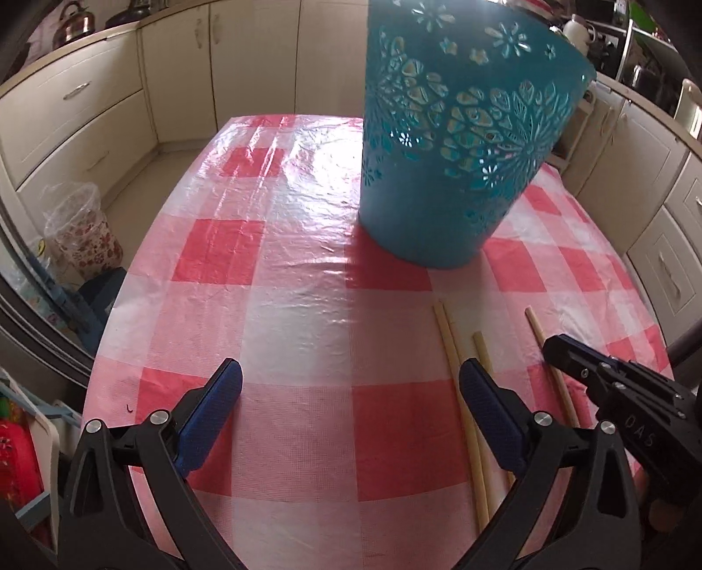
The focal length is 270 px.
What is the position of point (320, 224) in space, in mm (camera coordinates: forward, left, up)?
(186, 20, 42)

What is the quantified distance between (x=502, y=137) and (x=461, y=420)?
0.136 metres

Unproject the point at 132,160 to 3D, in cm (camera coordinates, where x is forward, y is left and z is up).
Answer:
(84.2, 100.3, 57.6)

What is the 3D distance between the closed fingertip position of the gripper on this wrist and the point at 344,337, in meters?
0.011

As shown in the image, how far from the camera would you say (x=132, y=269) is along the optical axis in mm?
137

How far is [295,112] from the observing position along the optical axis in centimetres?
93.4

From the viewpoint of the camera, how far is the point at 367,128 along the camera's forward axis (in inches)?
5.37

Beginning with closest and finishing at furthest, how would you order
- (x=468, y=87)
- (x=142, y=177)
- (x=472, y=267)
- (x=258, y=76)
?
(x=468, y=87) < (x=472, y=267) < (x=258, y=76) < (x=142, y=177)

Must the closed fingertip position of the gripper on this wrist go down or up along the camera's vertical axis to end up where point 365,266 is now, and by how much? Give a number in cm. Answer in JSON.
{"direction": "up", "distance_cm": 4.6}

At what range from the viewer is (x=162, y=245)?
0.153m

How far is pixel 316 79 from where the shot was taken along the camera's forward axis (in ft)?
2.668

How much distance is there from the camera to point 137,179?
2.958 feet

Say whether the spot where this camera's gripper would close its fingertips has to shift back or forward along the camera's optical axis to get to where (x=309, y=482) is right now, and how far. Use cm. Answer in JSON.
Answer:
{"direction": "back", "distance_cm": 3.8}

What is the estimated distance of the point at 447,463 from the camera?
4.02 inches

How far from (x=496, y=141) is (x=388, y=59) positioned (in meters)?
0.061

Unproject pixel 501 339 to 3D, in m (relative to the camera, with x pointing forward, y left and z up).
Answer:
(0.148, -0.096, -0.034)

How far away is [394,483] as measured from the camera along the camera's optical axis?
0.095 m

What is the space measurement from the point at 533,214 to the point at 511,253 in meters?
0.094

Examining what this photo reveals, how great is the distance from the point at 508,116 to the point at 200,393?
0.162 metres

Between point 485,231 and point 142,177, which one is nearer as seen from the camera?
point 485,231

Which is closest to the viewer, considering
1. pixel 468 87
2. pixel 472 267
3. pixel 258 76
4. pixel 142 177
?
pixel 468 87

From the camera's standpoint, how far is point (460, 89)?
0.262 feet

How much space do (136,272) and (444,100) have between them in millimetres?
198

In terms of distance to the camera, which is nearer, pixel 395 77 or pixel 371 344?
pixel 395 77

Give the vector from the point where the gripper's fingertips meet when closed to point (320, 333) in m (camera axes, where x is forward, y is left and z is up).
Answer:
(0.008, 0.014, 0.010)

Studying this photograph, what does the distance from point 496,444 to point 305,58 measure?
1.144 m

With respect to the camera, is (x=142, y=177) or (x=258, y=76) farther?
(x=142, y=177)
